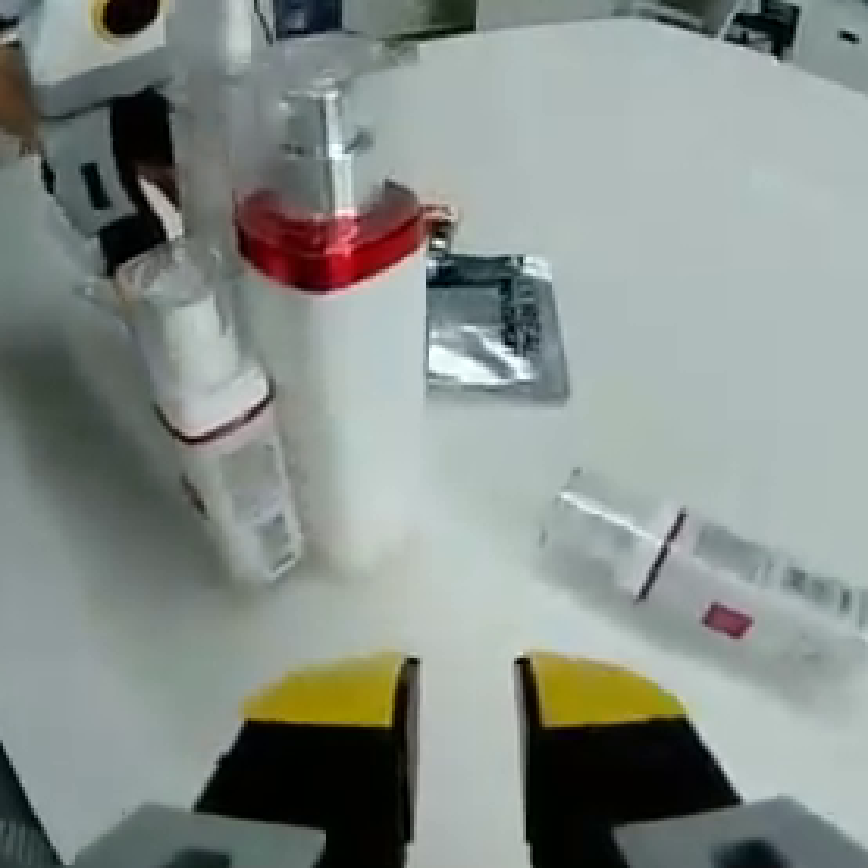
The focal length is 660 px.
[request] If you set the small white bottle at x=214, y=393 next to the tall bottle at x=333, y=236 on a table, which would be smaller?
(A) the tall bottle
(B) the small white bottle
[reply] B
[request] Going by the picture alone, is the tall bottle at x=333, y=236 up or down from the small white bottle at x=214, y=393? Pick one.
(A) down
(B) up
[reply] B
